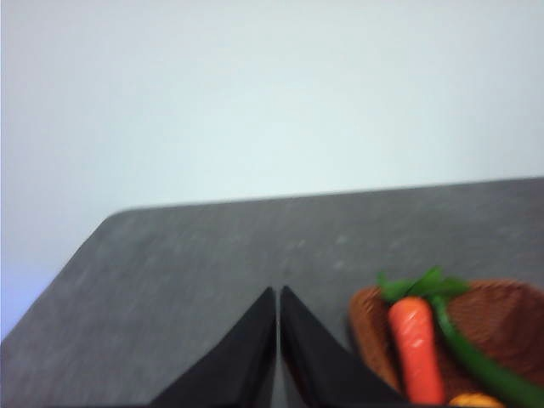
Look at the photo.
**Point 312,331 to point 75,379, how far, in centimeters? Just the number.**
41.3

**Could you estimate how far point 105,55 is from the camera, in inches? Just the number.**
26.8

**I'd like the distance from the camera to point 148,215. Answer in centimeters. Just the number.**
78.8

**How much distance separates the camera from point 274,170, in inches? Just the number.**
31.2

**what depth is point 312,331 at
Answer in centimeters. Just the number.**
9.5

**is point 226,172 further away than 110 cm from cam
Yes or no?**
No.

